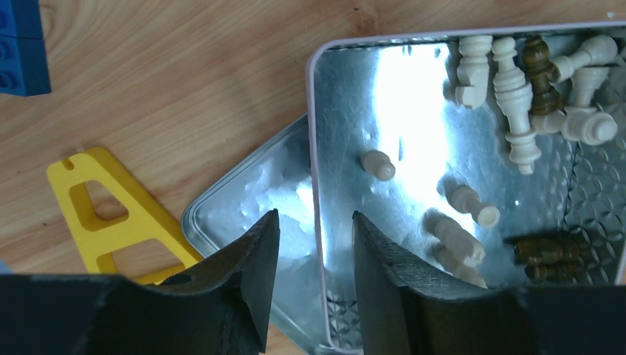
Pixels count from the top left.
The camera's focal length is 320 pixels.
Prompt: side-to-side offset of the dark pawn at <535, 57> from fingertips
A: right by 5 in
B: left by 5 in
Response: A

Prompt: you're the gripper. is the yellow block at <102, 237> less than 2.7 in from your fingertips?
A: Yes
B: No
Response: B

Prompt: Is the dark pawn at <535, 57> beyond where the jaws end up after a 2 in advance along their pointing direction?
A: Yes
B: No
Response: A

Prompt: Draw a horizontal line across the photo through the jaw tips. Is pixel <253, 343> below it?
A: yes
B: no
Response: A

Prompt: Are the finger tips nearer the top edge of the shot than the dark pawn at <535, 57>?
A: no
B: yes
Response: A

